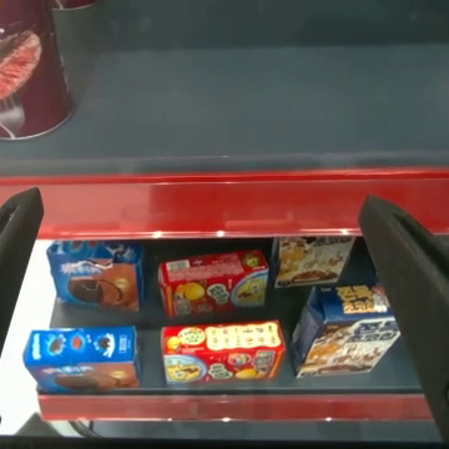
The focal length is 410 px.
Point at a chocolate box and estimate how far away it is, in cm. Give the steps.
Pixel: (81, 361)
Edges: (25, 361), (136, 358)
Size in the image = sqrt((136 - 25)^2 + (361 - 358)^2) = 111 px
Physical size ≈ 12.8 cm
Depth = focal length * physical size / size in the image = 410 * 12.8 / 111 = 47.3 cm
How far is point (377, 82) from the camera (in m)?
0.284
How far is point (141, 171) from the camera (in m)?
0.235
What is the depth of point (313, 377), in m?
0.520
